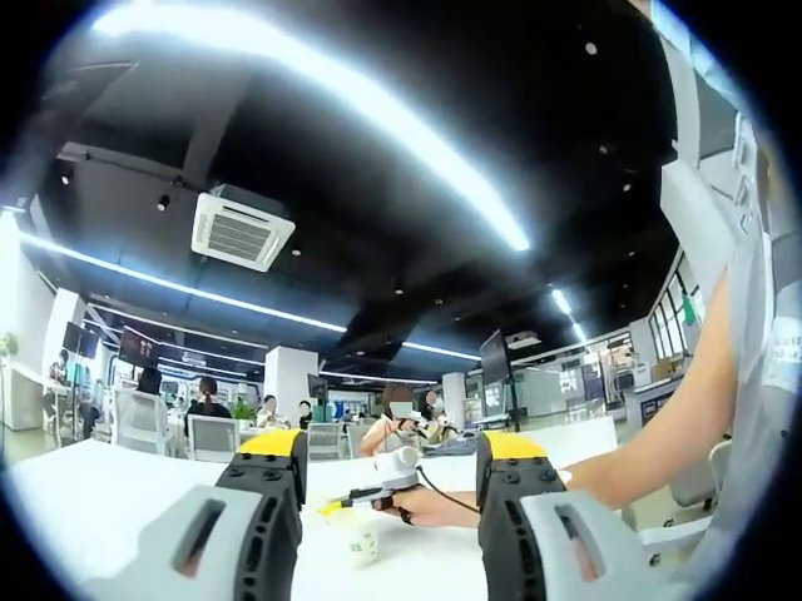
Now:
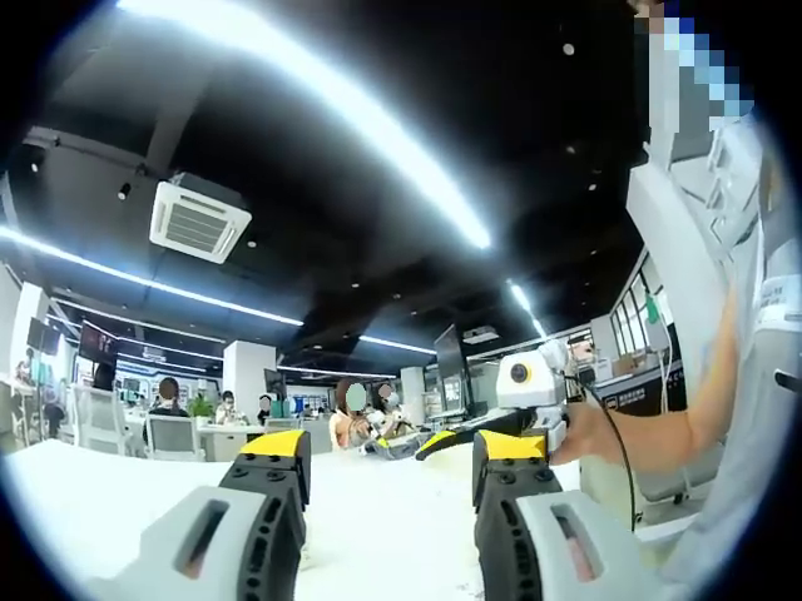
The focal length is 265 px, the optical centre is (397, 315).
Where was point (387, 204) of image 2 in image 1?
[428, 211]
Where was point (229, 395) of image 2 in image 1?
[271, 399]
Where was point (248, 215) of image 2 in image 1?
[292, 225]
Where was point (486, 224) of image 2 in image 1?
[525, 228]
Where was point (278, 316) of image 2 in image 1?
[321, 322]
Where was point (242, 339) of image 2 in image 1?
[284, 345]
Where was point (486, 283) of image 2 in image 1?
[527, 288]
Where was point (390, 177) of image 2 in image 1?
[430, 184]
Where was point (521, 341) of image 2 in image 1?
[562, 345]
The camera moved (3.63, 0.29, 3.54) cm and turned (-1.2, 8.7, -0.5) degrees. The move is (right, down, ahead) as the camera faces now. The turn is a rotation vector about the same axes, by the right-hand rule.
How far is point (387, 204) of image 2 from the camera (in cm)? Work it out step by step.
Match in image 1: (428, 211)
Lens distortion: small
Without the rotation = (428, 211) rotated by (1.2, -8.7, 0.5) degrees = (389, 205)
Shift in x = 389 - 387 = 2 px, too small to triangulate
Depth by eye ≈ 233.4 cm
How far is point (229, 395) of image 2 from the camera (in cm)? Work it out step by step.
Match in image 1: (271, 399)
Lens distortion: too large to triangulate
Depth by eye ≈ 363.5 cm
